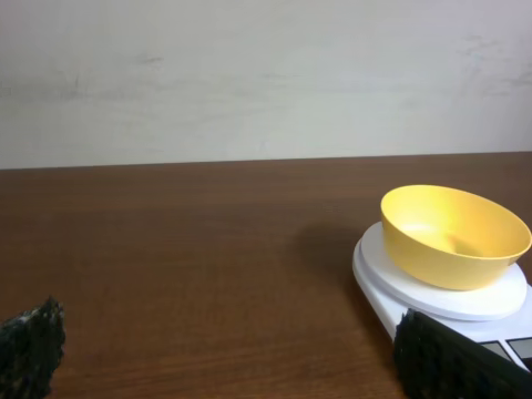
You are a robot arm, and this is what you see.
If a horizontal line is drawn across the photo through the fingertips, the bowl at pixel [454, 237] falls above it.
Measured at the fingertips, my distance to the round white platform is 296 millimeters.
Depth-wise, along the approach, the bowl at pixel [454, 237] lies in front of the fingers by 237 millimeters.
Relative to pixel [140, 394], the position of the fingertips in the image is higher.
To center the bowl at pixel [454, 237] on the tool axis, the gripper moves 222 millimeters right and 120 millimeters down.
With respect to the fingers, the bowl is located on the right.
